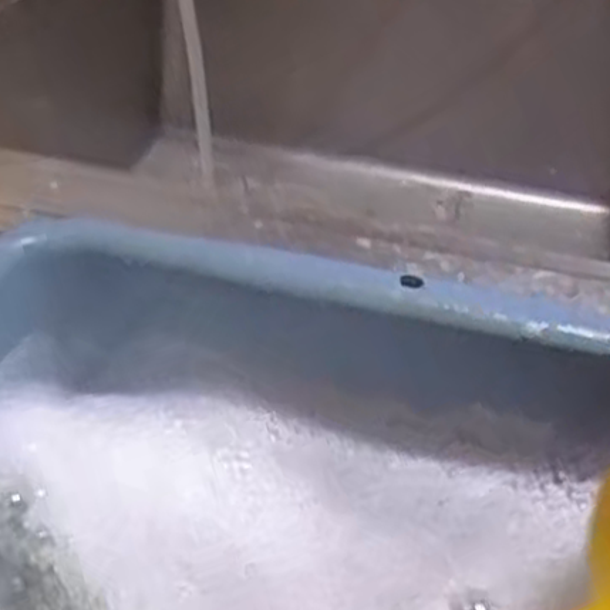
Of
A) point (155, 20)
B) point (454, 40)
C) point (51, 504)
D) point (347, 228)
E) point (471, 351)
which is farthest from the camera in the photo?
point (454, 40)

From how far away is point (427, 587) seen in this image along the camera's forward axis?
1.314ft

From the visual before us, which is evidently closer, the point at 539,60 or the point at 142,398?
the point at 142,398

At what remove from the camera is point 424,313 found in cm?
44.4

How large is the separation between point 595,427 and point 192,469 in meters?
0.167

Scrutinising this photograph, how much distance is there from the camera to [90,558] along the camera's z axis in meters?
0.381

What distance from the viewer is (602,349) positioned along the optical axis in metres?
0.432

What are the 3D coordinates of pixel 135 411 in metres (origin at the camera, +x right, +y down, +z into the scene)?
(-0.072, 0.045, 0.454)

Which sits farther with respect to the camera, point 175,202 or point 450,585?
point 175,202

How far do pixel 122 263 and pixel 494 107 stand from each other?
0.908m

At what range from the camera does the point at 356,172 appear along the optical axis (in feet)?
3.179

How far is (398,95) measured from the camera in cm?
120.0

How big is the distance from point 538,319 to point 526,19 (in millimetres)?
859

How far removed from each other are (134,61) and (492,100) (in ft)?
1.549

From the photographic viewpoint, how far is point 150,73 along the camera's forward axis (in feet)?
3.490

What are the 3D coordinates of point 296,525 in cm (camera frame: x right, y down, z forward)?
(-0.3, 8.6, 42.2)

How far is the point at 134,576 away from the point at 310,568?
0.067 m

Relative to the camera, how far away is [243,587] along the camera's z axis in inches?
15.31

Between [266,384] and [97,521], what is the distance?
103mm

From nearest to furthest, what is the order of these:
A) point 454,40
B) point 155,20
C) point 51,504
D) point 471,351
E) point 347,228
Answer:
1. point 51,504
2. point 471,351
3. point 347,228
4. point 155,20
5. point 454,40

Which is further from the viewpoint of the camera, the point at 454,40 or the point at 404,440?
the point at 454,40

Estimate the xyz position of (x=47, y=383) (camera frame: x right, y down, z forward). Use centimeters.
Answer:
(-11.2, 3.4, 46.5)

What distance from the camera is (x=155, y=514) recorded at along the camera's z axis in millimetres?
406
